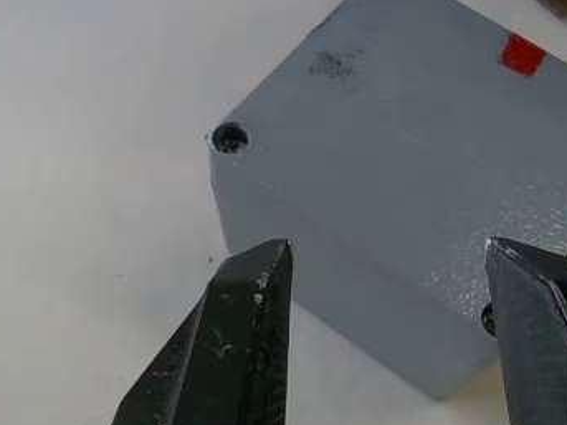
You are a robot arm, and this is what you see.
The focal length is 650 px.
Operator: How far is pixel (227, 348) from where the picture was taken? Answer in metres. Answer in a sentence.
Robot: The estimated depth of pixel (227, 348) from the camera is 0.069 m.
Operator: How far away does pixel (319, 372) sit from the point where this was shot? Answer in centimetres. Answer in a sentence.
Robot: The depth of pixel (319, 372) is 16.6 cm.
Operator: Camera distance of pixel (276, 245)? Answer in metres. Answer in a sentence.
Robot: The distance from the camera to pixel (276, 245) is 0.094 m.
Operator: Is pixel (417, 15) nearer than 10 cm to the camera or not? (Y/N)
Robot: N
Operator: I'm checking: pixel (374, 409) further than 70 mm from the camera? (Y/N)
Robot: Y
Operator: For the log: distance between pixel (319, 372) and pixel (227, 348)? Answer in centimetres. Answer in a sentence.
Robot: Between pixel (319, 372) and pixel (227, 348), the distance is 10.2 cm.
